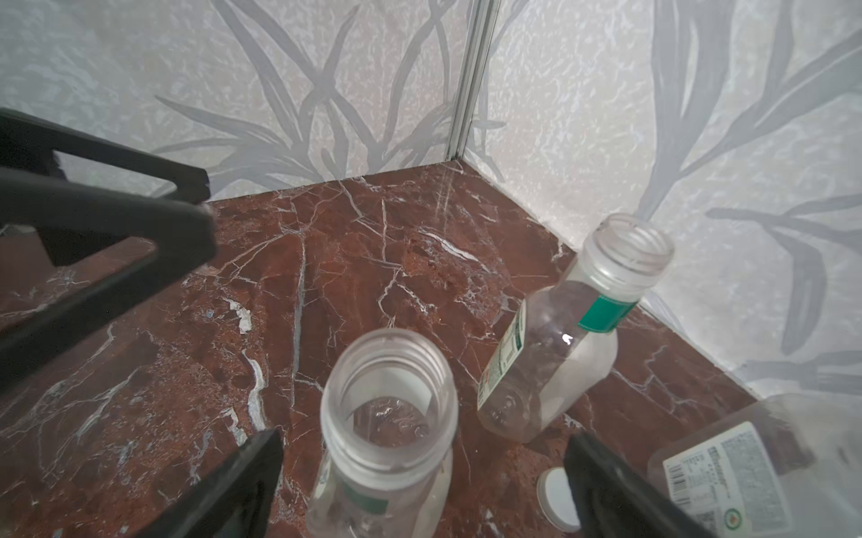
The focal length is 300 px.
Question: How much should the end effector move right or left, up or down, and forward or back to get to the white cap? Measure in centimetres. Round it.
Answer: right 11 / down 17 / forward 8

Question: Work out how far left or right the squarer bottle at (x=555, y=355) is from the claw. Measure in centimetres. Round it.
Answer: right 9

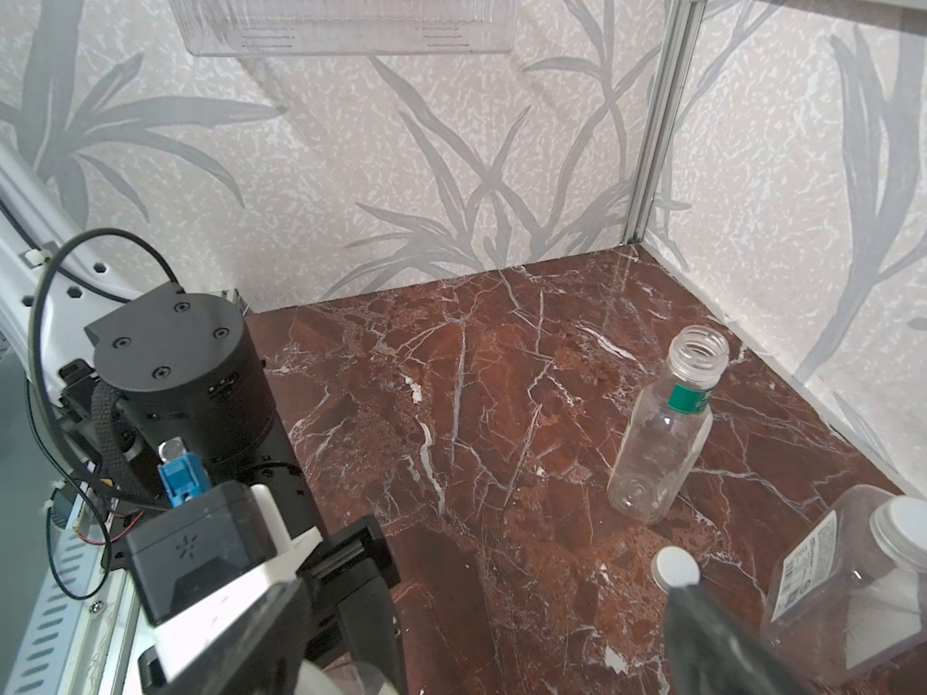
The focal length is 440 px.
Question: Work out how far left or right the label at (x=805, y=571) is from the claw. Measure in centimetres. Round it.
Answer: right 26

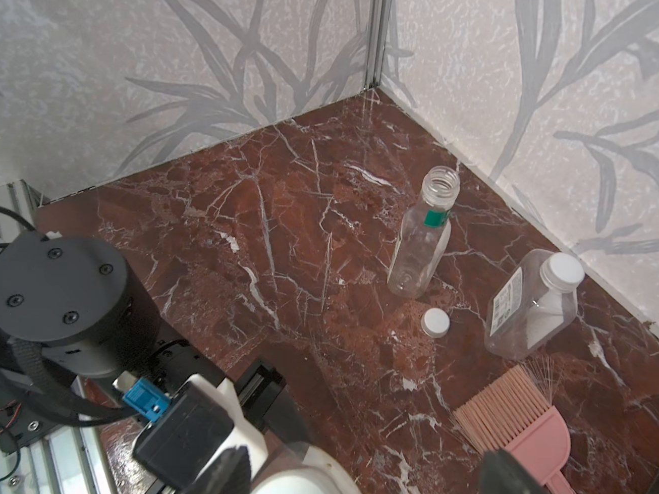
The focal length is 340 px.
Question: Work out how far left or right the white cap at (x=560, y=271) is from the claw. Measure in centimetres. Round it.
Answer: right 22

